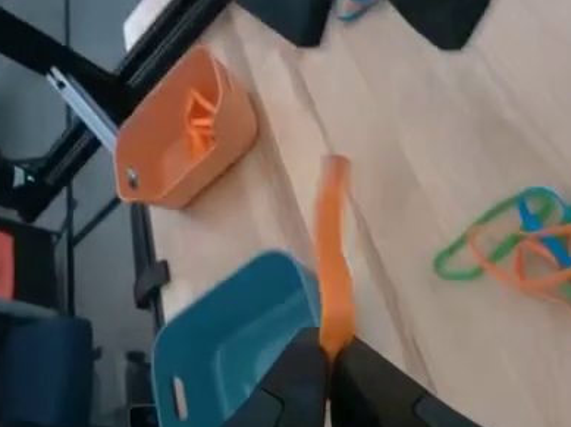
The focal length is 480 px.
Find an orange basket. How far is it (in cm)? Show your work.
Location: (188, 132)
Opposite edges: (120, 198), (236, 82)
Size in the image = sqrt((236 - 120)**2 + (198 - 82)**2) = 164 px
Real size ~ 16.1 cm
Distance from the camera = focal length * real size / size in the image = 480 * 16.1 / 164 = 47.1 cm
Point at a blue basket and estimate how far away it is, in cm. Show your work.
Location: (220, 344)
Opposite edges: (157, 411), (301, 267)
Size in the image = sqrt((301 - 157)**2 + (411 - 267)**2) = 204 px
Real size ~ 15.3 cm
Distance from the camera = focal length * real size / size in the image = 480 * 15.3 / 204 = 36.0 cm
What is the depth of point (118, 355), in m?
1.916
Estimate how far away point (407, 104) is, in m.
0.347
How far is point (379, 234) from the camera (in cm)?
33.6
